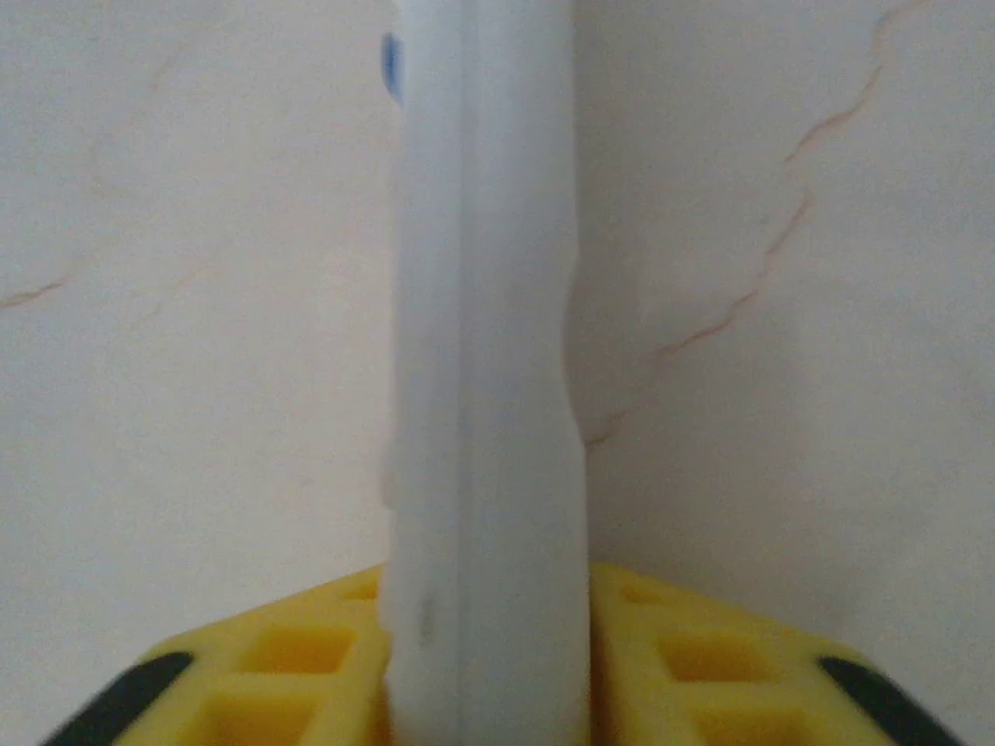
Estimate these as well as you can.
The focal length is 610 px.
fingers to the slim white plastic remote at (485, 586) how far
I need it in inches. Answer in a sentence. The straight-line distance between the gripper tips and the slim white plastic remote is 1.3 inches.
